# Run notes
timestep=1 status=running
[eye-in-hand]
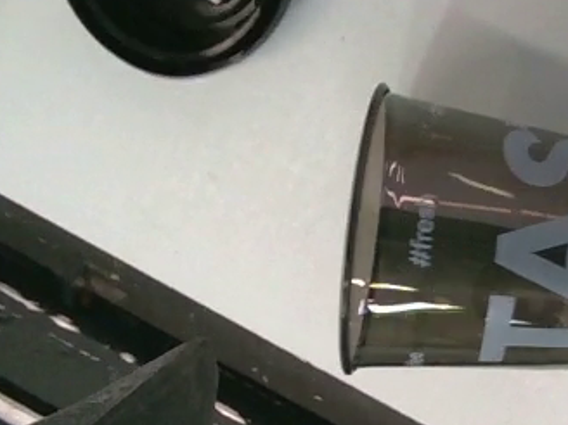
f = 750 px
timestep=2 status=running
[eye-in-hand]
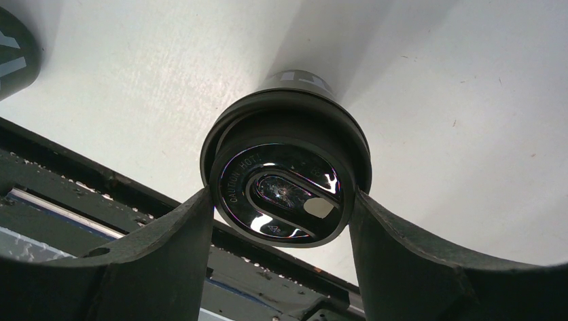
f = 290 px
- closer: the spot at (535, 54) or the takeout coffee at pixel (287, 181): the takeout coffee at pixel (287, 181)
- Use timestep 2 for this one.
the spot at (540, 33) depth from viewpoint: 197 mm
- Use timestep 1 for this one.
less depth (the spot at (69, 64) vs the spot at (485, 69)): the spot at (485, 69)
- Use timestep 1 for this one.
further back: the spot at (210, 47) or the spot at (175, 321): the spot at (175, 321)
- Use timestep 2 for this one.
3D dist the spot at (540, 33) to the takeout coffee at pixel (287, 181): 206 mm
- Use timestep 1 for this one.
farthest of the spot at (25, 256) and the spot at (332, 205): the spot at (25, 256)
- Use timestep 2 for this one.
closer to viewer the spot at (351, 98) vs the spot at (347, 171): the spot at (347, 171)
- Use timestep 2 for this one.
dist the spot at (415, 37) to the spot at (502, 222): 205 mm
